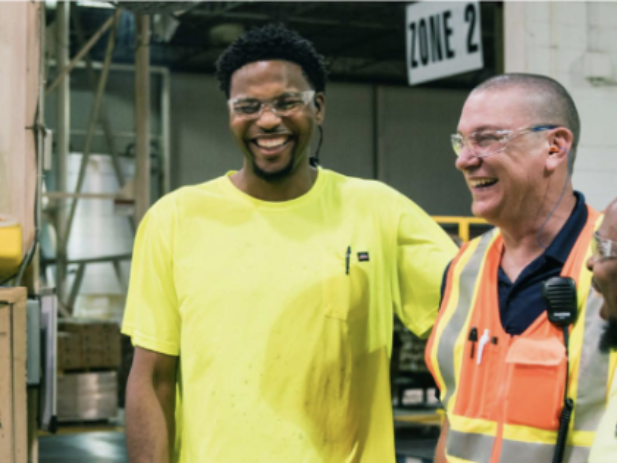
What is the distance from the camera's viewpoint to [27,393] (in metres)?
4.00

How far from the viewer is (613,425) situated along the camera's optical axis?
1.72 metres

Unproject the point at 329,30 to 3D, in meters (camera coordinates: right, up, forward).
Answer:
(0.28, 2.70, 16.10)

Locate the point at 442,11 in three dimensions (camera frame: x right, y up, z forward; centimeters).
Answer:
(72, 118, 648)

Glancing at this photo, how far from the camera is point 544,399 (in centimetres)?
180

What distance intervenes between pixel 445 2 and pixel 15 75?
282 cm

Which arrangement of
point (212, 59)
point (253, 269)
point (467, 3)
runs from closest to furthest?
1. point (253, 269)
2. point (467, 3)
3. point (212, 59)

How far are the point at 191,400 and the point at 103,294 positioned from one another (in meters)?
12.6

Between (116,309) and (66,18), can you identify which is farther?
(116,309)

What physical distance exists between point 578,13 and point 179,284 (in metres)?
4.65

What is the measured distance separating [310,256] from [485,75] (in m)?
12.4

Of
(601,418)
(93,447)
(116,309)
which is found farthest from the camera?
(116,309)

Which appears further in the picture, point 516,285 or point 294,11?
point 294,11

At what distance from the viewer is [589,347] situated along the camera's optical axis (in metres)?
1.79

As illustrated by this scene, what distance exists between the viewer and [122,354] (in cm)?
998

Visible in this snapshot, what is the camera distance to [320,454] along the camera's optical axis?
2.14 m

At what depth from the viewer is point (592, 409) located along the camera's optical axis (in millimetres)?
1783

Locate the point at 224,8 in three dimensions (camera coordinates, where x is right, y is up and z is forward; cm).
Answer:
(-89, 234, 1246)

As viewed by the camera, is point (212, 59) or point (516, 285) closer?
point (516, 285)

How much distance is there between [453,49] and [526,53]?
1.31 feet

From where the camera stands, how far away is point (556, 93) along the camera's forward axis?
6.45ft

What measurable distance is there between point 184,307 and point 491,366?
1.98 feet

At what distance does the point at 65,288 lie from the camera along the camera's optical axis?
498 inches
